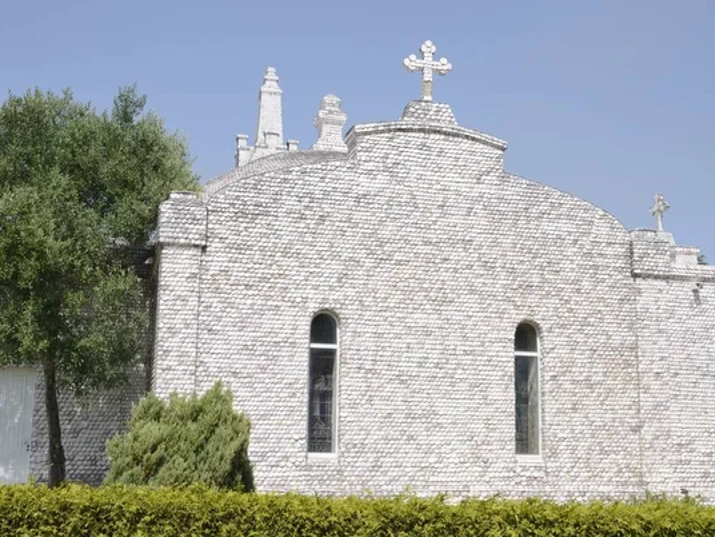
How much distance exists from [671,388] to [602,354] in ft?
6.08

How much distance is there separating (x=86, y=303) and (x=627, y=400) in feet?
37.8

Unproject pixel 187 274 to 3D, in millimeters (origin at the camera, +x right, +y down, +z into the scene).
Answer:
(-3250, 115, 18440)

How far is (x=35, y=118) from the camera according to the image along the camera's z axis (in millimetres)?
19787

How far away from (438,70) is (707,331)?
8.56 meters

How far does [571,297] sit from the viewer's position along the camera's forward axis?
824 inches

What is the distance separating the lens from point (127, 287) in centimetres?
1881

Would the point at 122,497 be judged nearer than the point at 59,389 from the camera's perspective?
Yes

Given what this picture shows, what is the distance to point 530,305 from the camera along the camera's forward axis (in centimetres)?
2059

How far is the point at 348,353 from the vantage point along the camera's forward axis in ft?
62.9

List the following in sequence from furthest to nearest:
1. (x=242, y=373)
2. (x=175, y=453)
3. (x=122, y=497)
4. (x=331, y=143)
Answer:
(x=331, y=143) > (x=242, y=373) > (x=175, y=453) > (x=122, y=497)

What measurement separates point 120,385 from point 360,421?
4909 mm

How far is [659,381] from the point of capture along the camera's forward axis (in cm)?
2120

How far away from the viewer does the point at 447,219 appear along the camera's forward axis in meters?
20.4

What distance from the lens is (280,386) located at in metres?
18.7

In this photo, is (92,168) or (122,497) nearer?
(122,497)

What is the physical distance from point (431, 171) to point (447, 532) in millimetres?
10170

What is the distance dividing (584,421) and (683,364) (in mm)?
2928

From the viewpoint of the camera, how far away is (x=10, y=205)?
58.2 ft

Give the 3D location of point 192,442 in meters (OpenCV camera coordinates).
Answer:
(-2.59, 2.74, 15.19)

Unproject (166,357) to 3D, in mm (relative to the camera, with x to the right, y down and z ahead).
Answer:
(-3584, 1661, 18067)

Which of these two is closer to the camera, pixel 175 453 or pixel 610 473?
pixel 175 453

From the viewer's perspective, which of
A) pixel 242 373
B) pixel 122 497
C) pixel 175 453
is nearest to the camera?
pixel 122 497
